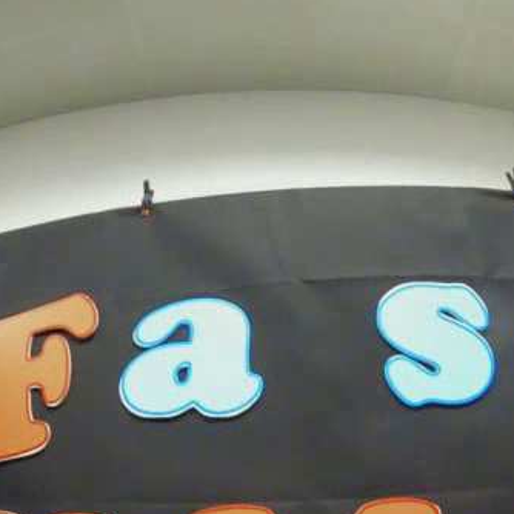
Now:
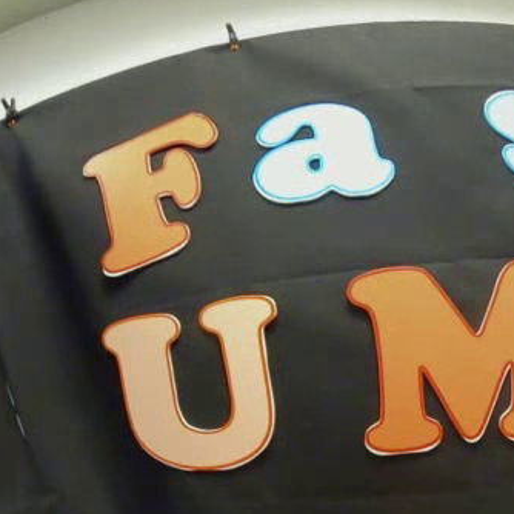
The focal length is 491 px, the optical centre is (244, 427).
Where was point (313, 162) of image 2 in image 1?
[181, 371]
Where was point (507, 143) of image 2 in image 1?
[393, 355]
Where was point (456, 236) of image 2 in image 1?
[314, 469]
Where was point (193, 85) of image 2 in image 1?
[94, 255]
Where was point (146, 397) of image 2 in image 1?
out of view
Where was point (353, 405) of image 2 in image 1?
out of view
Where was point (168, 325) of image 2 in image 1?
out of view
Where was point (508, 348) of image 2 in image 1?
out of view
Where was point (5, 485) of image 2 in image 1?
out of view
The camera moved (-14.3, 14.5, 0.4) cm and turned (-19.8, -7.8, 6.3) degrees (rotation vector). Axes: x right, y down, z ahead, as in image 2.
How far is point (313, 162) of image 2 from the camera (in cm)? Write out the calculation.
Match in image 1: (181, 371)
Lens distortion: too large to triangulate
Depth by eye ≈ 72.1 cm
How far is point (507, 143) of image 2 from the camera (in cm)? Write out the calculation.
Match in image 1: (393, 355)
Lens distortion: too large to triangulate
Depth by eye ≈ 60.7 cm
